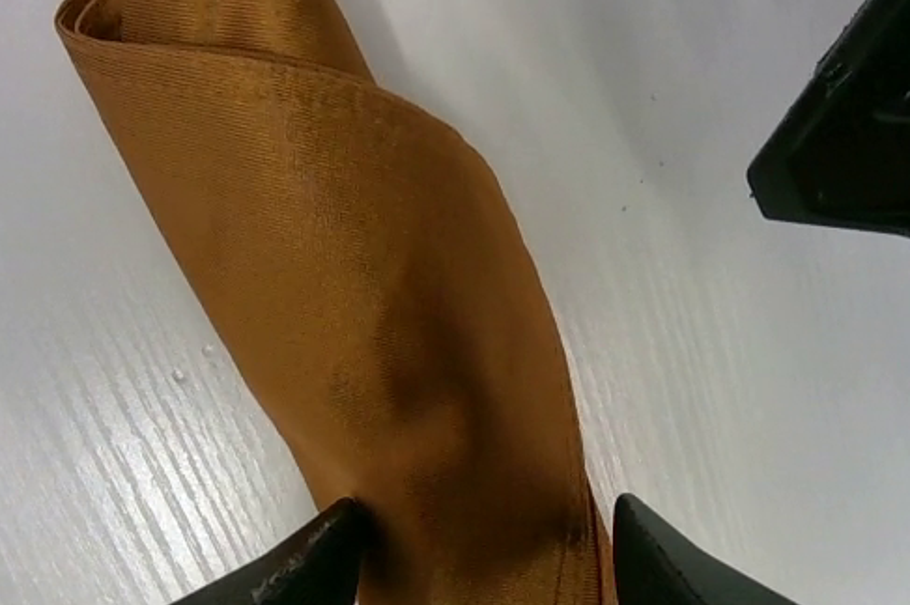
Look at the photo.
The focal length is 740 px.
The camera depth at the cloth at (342, 238) is 4.9 in.
In the photo, the cloth at (342, 238) is found to the left of the gripper.
